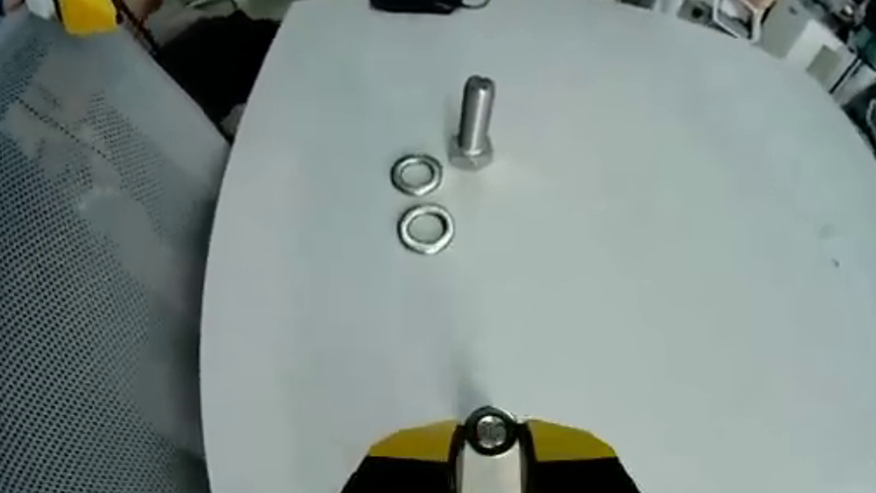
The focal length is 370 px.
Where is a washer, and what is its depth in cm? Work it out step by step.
Pixel: (410, 161)
Endpoints: (390, 175), (441, 175)
Size in the image = 441 - 390 = 51 px
Physical size ≈ 3.5 cm
Distance from the camera = focal length * physical size / size in the image = 370 * 3.5 / 51 = 25.4 cm
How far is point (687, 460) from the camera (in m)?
0.18
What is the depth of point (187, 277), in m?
0.21
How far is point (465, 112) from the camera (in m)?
0.22
